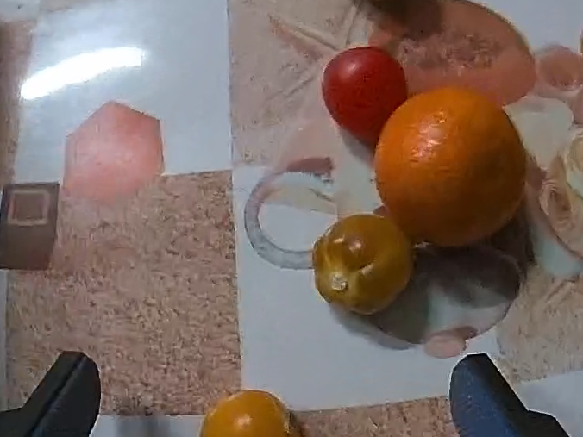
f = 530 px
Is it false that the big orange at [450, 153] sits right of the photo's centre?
No.
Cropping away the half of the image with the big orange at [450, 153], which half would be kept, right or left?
Left.
